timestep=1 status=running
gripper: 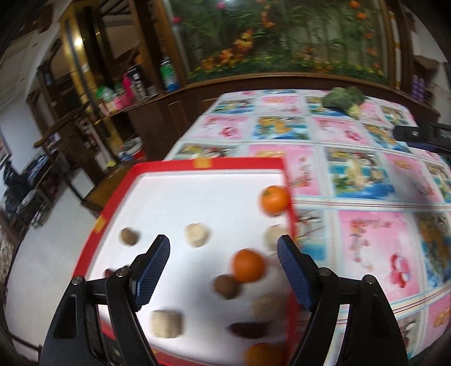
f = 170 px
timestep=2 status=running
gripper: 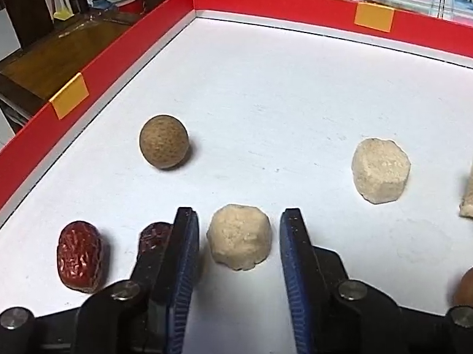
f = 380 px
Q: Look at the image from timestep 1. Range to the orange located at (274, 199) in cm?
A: Approximately 18.6 centimeters
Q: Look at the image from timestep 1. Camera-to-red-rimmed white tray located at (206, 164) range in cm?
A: Approximately 26.8 centimeters
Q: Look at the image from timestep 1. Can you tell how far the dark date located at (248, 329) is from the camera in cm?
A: Approximately 11.0 centimeters
